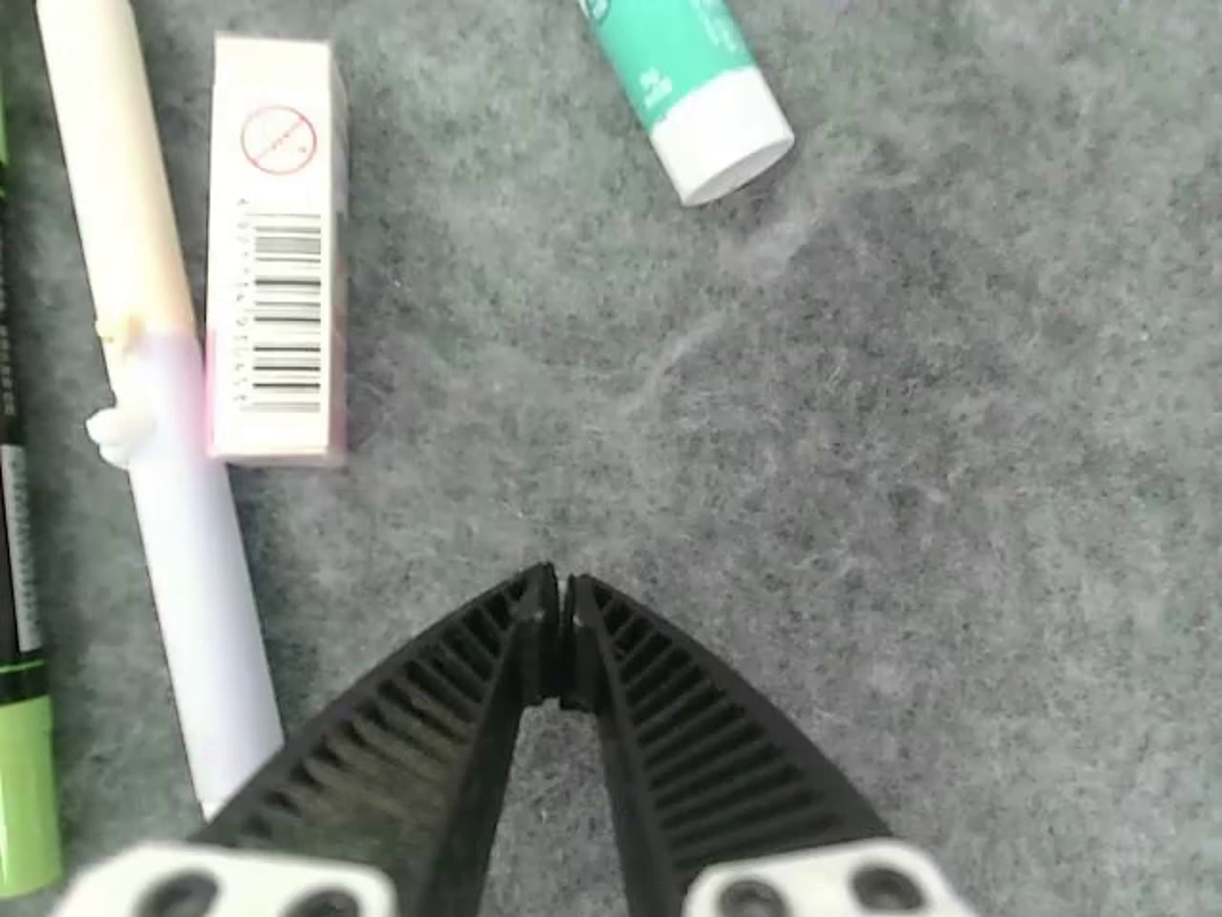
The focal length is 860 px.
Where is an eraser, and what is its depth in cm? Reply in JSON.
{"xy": [275, 249], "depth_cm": 13.8}
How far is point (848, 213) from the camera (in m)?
0.17
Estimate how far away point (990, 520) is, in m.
0.17
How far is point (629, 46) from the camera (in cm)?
15.0
